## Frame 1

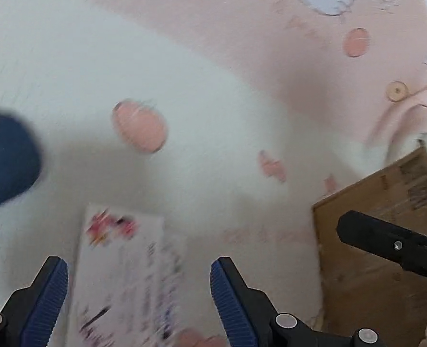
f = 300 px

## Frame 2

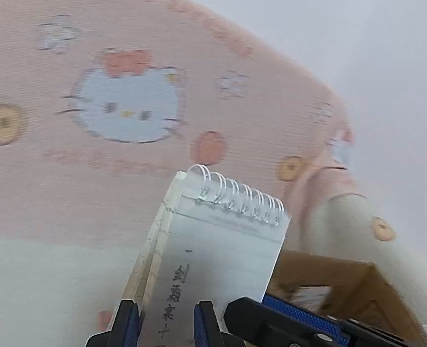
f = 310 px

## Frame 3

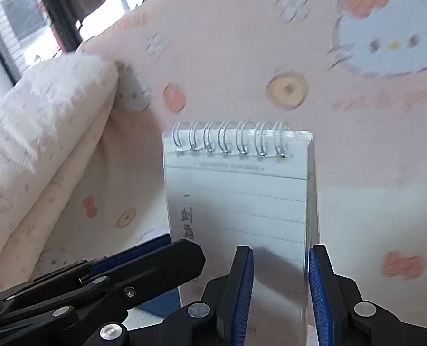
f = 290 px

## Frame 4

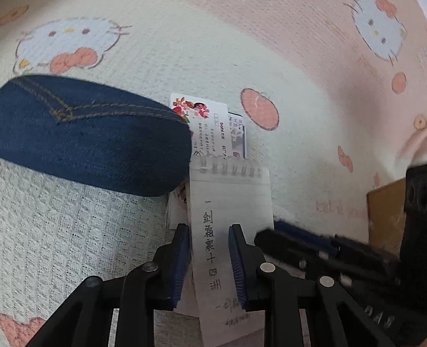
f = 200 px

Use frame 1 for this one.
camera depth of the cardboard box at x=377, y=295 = 11.1 inches.
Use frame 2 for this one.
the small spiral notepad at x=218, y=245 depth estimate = 5.2 inches.
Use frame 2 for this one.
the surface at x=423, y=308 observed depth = 15.2 inches.
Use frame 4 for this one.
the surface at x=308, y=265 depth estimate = 4.3 inches.
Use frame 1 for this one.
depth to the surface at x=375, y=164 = 24.3 inches.
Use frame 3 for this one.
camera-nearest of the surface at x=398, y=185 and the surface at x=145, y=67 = The surface at x=398, y=185.
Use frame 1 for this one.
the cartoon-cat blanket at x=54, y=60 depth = 8.5 inches.
